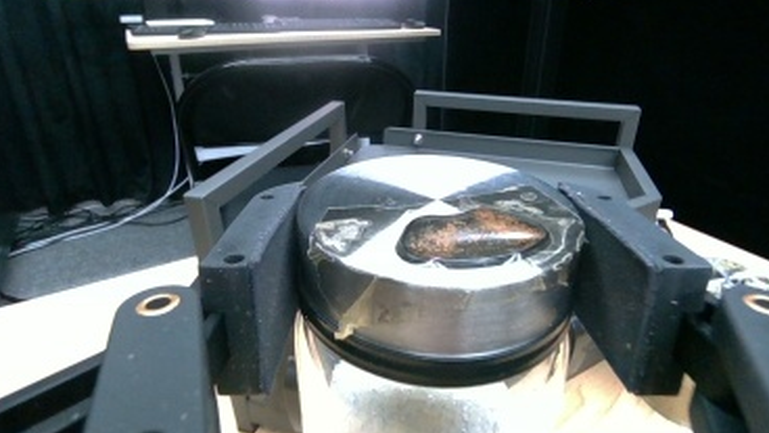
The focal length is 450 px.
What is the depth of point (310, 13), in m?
2.018
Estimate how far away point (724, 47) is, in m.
1.033
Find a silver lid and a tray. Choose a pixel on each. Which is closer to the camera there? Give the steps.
Silver lid: pixel (441, 239), depth: about 8.4 cm
Tray: pixel (538, 153), depth: about 39.5 cm
Depths: 8.4 < 39.5
Answer: silver lid
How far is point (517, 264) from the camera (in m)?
0.078
